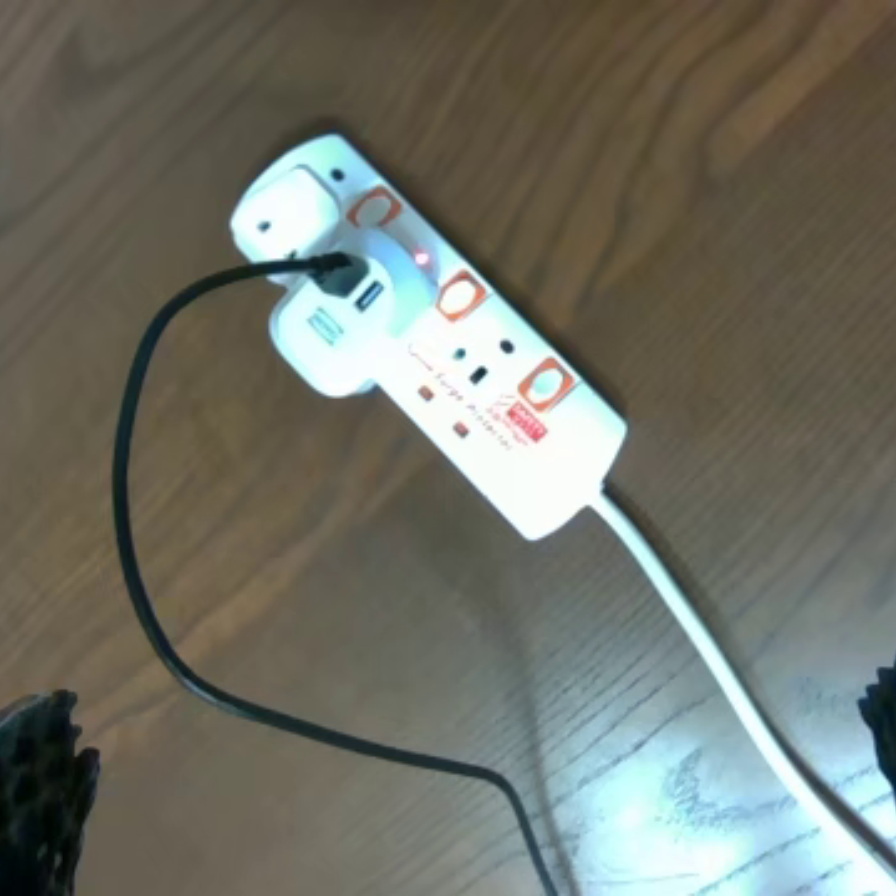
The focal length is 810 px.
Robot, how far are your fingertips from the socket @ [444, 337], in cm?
26.8 cm
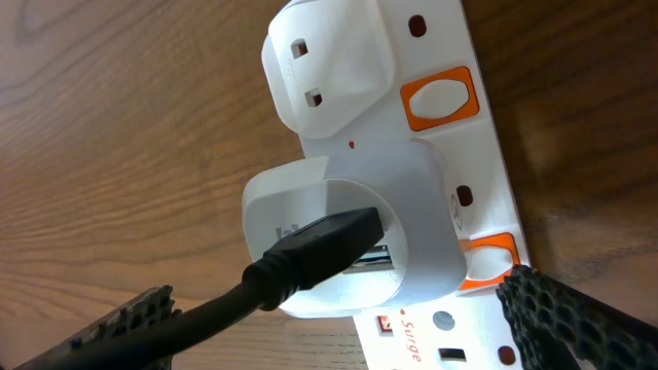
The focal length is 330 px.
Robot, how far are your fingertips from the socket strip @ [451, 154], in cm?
6.0 cm
